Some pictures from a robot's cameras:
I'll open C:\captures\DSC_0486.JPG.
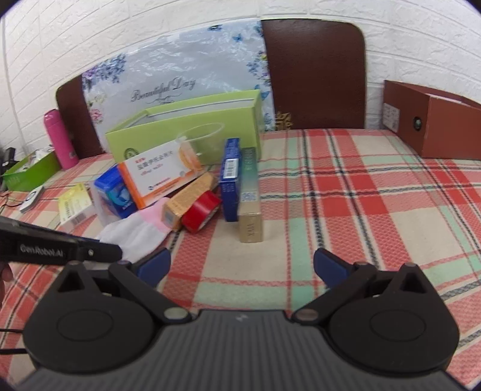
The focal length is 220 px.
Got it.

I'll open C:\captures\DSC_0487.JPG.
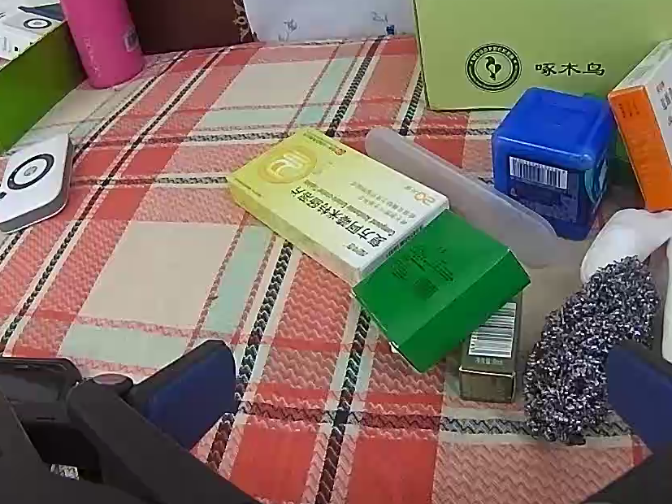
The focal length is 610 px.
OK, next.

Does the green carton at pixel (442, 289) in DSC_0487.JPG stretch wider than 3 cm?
yep
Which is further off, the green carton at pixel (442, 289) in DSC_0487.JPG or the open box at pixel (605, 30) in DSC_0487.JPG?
the open box
